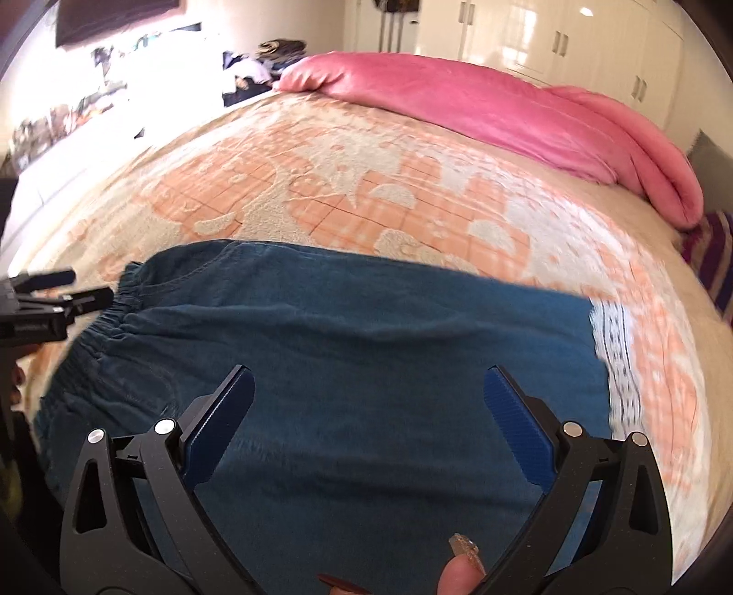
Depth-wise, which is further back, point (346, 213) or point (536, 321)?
Point (346, 213)
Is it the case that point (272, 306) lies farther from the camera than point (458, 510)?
Yes
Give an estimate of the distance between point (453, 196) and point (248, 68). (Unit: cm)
165.7 cm
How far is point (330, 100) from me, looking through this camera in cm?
66.8 cm
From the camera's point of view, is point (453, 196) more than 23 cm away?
Yes
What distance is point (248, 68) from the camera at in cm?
116.2 cm
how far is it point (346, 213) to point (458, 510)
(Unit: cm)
28.8 cm
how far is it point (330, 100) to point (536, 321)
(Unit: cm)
77.6 cm
